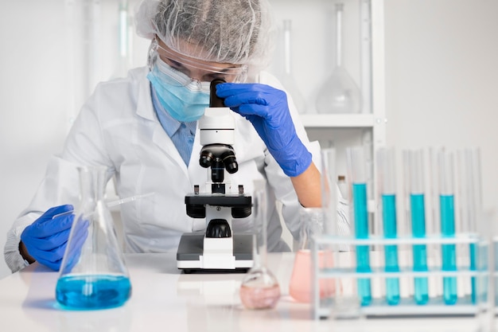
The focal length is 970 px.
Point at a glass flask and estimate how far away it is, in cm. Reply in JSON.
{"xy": [92, 252], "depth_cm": 129.7}
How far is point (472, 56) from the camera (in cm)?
244.8
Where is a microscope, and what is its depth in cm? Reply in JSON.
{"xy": [216, 200], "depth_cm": 148.4}
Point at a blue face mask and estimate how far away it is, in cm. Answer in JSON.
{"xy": [178, 93], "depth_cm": 173.6}
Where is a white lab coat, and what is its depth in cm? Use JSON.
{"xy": [154, 169], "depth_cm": 188.4}
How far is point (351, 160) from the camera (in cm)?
118.1
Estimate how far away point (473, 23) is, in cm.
244.4
